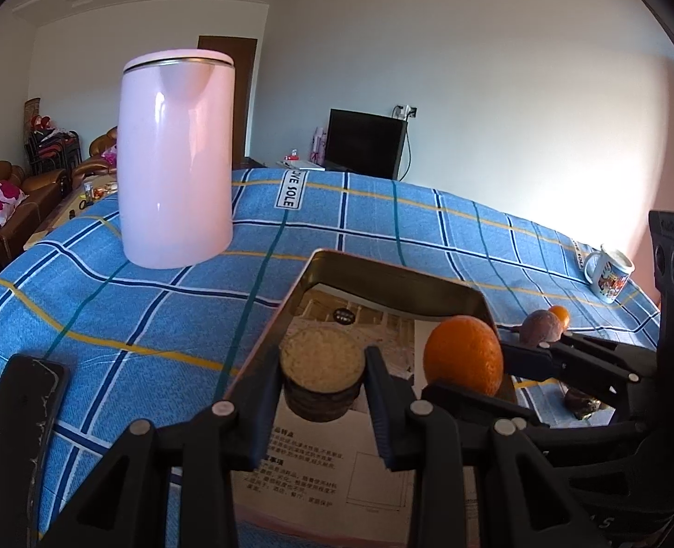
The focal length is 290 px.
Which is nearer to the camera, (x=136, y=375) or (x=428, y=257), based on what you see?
(x=136, y=375)

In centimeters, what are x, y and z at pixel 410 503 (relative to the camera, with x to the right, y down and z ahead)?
(4.1, 12.1, 11.0)

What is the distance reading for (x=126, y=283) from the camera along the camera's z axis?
0.708 feet

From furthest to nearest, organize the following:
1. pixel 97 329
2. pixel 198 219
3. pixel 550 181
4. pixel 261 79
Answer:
1. pixel 261 79
2. pixel 550 181
3. pixel 198 219
4. pixel 97 329

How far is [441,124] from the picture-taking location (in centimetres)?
141.7

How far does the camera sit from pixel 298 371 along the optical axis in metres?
0.10

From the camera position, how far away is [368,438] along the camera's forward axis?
14.4 centimetres

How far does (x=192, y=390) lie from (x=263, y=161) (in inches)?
157.26

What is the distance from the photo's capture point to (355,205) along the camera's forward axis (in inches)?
15.87

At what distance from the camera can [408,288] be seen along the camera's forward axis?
0.779 feet

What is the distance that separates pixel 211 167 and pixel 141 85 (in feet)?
0.37

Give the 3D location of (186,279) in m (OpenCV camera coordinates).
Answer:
(-0.142, 0.004, 0.241)

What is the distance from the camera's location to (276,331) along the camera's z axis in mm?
168

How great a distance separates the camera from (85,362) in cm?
13.5

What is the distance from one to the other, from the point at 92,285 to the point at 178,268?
96 millimetres

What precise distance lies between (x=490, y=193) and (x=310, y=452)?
1511 millimetres

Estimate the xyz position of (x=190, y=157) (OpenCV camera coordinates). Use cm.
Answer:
(-13.2, -10.8, 21.9)

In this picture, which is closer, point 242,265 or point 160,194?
point 160,194

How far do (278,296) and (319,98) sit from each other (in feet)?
8.75

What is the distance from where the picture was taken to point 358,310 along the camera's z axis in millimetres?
242

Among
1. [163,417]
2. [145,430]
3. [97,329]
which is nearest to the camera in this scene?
[145,430]

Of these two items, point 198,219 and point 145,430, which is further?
point 198,219

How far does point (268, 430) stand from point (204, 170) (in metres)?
0.24
